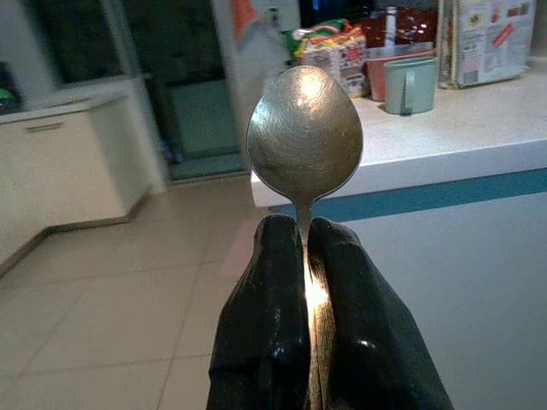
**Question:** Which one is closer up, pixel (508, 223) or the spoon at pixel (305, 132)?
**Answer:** the spoon at pixel (305, 132)

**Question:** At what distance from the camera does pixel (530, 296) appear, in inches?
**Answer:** 18.7 inches

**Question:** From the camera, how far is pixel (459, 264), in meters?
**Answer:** 0.448 meters

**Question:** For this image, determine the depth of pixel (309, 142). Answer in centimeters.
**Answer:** 11.9 centimeters

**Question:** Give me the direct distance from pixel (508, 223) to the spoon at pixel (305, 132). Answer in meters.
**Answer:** 0.412 meters

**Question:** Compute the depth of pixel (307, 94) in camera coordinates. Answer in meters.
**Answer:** 0.122 meters

